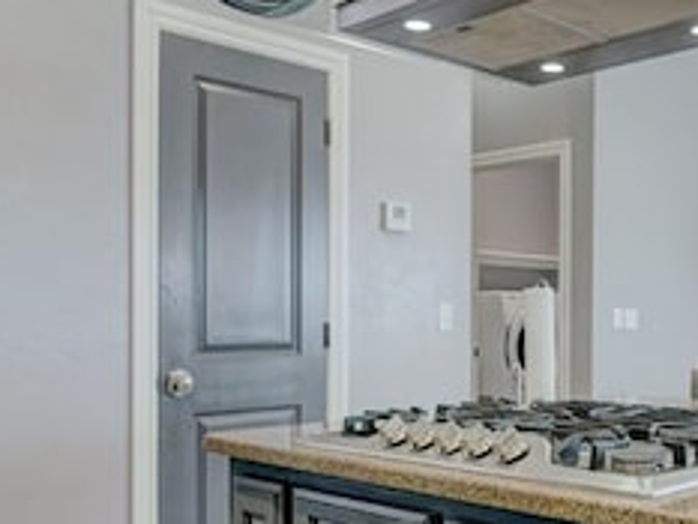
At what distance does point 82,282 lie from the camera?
2916 mm

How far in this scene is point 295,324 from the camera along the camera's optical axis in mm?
3308

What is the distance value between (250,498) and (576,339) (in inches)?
124

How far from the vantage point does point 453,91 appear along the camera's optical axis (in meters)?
3.81

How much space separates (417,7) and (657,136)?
11.4ft

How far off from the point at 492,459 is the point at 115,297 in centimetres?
190

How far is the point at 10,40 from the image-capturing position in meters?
2.86

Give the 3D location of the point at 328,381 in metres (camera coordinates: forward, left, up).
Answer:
(3.37, 0.06, -0.43)

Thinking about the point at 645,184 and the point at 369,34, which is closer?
the point at 369,34

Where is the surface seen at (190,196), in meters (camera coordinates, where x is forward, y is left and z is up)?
(3.13, 0.46, 0.19)

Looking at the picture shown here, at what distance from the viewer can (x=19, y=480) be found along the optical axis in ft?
9.12

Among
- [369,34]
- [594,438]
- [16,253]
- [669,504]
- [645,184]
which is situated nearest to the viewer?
[669,504]

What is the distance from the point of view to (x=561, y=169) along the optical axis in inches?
187

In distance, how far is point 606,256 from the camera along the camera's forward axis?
4.60 meters

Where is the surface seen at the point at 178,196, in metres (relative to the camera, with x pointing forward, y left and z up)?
(3.11, 0.49, 0.19)

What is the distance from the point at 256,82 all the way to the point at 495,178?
352cm

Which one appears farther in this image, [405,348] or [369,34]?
[405,348]

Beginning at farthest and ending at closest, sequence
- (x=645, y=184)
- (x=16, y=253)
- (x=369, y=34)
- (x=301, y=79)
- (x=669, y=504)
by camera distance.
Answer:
(x=645, y=184)
(x=301, y=79)
(x=16, y=253)
(x=369, y=34)
(x=669, y=504)

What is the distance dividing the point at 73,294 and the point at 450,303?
143 cm

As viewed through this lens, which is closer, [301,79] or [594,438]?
[594,438]

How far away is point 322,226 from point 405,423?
72.9 inches

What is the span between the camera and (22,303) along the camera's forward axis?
2.81 meters

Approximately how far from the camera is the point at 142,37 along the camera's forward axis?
3.06m
